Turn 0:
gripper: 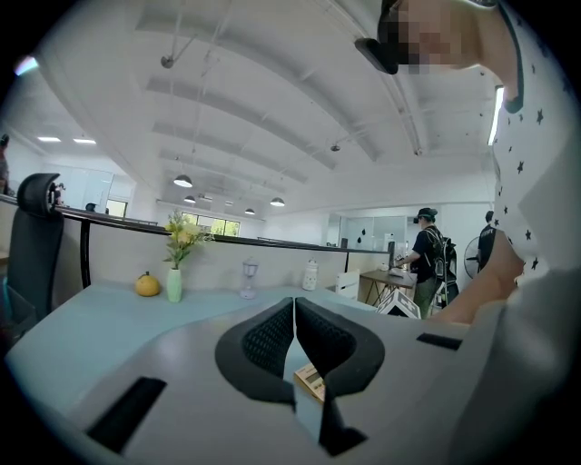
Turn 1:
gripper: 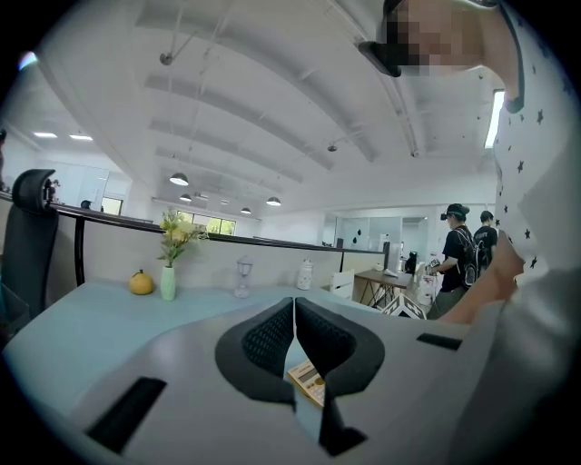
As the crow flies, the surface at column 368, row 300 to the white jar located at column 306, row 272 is 4 feet.
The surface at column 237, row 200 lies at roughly 18 feet from the camera.
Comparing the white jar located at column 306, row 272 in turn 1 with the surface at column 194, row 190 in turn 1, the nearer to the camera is the white jar located at column 306, row 272 in turn 1.
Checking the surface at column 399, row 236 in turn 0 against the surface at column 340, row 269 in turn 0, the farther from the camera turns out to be the surface at column 399, row 236 in turn 0.
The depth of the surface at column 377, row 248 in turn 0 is 15 feet.
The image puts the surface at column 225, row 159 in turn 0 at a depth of 14 feet.
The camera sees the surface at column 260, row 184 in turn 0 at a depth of 18 feet.
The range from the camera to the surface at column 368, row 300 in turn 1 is 5 feet.
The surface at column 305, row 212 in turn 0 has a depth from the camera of 17 feet.
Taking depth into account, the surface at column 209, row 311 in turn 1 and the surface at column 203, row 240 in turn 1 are 1 foot apart.
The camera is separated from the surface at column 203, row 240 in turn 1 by 2 feet.
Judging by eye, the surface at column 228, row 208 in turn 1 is 17 feet from the camera.
